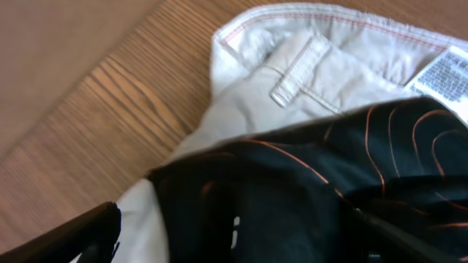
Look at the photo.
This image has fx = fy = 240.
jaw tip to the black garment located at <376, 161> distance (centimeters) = 8
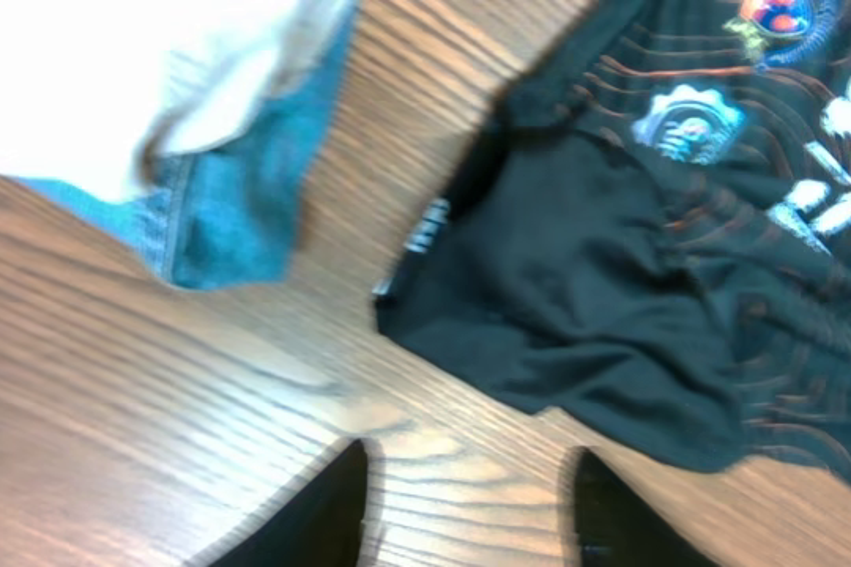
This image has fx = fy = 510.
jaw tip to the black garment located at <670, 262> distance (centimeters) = 17
